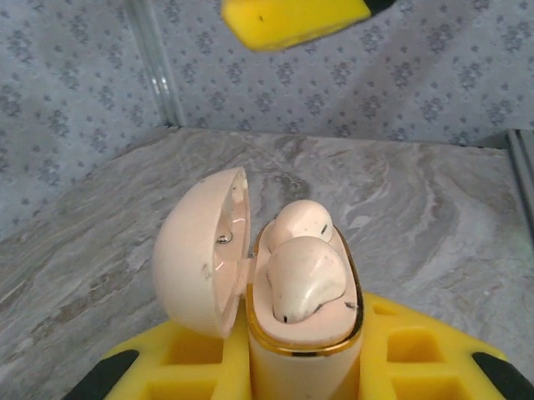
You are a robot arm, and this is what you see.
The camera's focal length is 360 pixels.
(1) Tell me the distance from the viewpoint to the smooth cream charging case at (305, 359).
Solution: 5.7cm.
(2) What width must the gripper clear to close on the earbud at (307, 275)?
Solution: 1.4cm.
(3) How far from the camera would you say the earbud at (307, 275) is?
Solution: 6.3cm.
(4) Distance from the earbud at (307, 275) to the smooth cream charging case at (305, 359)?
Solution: 1.3cm.
